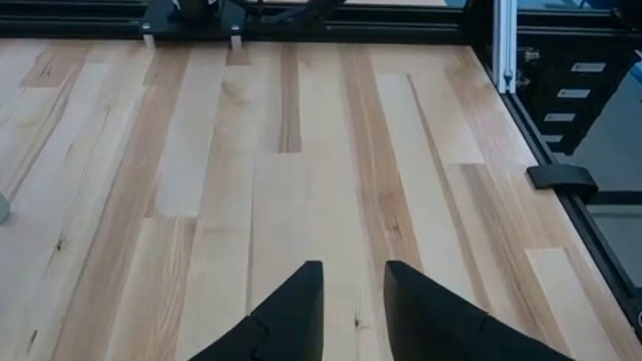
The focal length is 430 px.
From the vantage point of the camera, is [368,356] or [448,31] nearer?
[368,356]

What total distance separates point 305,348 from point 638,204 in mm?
1956

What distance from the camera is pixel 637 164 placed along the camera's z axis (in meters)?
1.780

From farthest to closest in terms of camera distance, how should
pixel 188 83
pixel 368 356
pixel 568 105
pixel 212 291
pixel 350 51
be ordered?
pixel 568 105 → pixel 350 51 → pixel 188 83 → pixel 212 291 → pixel 368 356

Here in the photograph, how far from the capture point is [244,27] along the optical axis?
551 millimetres

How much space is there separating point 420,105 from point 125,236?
32.8 cm

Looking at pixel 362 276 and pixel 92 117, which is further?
pixel 92 117

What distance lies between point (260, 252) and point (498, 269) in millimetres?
186

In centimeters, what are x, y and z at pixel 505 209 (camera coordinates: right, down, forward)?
(16.2, 2.6, 37.9)

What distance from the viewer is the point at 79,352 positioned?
268mm

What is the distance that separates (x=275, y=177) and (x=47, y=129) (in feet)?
0.768

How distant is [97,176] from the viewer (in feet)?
1.250

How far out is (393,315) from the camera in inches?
3.71

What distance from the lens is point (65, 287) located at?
301mm

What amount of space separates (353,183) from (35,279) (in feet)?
0.857

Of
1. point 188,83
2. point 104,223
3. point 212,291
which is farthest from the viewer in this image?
point 188,83

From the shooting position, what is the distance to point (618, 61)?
608 millimetres

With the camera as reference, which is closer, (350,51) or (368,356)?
(368,356)

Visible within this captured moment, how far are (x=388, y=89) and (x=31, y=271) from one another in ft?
1.276

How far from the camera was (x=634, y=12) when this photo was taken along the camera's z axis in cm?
60.1

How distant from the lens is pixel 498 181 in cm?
40.4

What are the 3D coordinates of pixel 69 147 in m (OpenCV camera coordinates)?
(-0.238, -0.031, 0.406)

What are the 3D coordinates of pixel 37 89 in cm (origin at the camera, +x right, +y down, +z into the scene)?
(-30.8, -9.8, 46.9)
